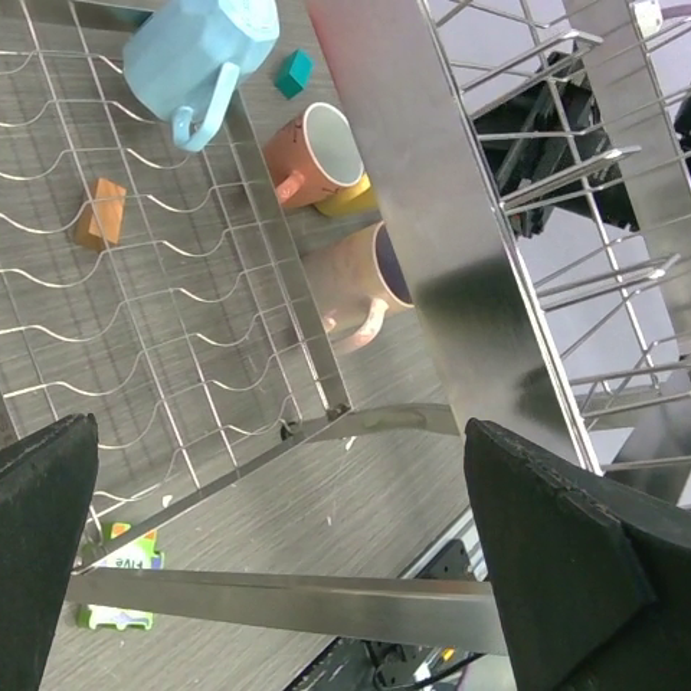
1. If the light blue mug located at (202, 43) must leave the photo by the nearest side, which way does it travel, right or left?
left
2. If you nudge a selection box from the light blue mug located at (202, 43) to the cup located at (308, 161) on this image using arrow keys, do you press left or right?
right
